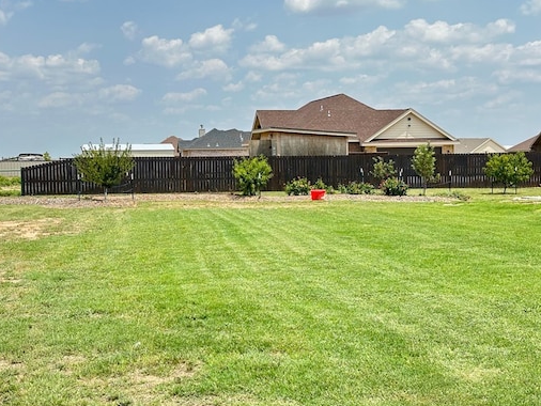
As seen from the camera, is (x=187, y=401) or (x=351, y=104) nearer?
(x=187, y=401)

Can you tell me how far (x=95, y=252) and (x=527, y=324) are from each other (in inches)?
263

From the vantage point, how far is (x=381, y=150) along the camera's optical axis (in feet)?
112

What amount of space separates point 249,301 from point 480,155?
2573 centimetres

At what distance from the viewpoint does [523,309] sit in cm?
543

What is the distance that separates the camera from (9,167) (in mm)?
46715

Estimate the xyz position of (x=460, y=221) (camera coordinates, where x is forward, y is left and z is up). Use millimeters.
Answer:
(12865, -4021, -396)

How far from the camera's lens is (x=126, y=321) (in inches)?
212

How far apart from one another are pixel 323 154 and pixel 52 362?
27.1 metres

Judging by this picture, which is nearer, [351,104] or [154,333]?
[154,333]

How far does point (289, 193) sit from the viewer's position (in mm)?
24082

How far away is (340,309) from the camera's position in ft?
18.4

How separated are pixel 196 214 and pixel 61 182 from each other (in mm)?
12435

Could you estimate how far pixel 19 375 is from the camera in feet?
13.5

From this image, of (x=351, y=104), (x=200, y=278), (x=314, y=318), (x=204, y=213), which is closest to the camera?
(x=314, y=318)

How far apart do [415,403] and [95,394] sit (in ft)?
6.40

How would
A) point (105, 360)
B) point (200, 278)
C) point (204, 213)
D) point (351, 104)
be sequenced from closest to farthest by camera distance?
point (105, 360)
point (200, 278)
point (204, 213)
point (351, 104)

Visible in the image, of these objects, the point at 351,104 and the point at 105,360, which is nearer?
the point at 105,360

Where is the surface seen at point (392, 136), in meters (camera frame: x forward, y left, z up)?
(34.06, -6.87, 3.75)

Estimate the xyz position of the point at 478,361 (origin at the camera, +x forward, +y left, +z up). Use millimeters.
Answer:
(4191, -1436, -1096)

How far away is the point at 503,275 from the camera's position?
693cm

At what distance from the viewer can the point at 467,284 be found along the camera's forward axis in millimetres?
6506

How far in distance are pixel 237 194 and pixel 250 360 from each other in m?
20.0
